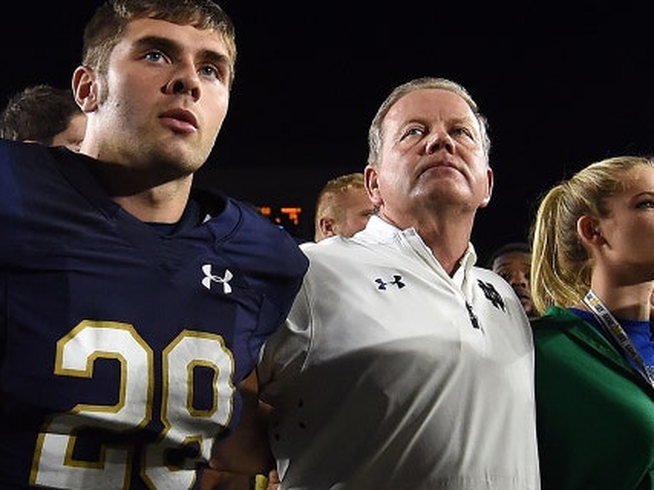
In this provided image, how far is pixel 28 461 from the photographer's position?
3.78 feet

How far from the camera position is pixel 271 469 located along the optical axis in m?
1.69

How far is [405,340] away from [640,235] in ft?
2.30

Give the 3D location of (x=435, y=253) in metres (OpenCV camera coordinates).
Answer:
(0.23, 0.02, 1.80)

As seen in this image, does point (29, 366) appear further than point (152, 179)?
No

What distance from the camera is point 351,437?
1.49 meters

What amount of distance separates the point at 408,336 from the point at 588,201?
2.38ft

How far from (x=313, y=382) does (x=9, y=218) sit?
23.0 inches

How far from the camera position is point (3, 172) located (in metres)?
1.22

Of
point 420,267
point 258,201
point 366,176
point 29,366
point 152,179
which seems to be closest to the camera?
point 29,366

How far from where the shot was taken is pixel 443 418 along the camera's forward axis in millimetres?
1469

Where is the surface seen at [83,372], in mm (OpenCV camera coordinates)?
(-326, 172, 1177)

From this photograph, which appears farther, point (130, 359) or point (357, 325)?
point (357, 325)

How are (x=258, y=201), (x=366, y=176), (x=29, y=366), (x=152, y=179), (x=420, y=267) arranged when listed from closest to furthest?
1. (x=29, y=366)
2. (x=152, y=179)
3. (x=420, y=267)
4. (x=366, y=176)
5. (x=258, y=201)

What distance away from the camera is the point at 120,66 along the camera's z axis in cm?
140

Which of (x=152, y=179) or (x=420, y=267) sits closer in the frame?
(x=152, y=179)

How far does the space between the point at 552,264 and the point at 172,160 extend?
1.08 metres

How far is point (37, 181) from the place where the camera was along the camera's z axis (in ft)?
4.10

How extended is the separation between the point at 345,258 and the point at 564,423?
554 millimetres

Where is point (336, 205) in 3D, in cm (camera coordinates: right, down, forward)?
(3, -13, 295)

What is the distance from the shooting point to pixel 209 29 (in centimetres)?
146

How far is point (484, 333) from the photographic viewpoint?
5.26 feet

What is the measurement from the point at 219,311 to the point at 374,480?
40 cm
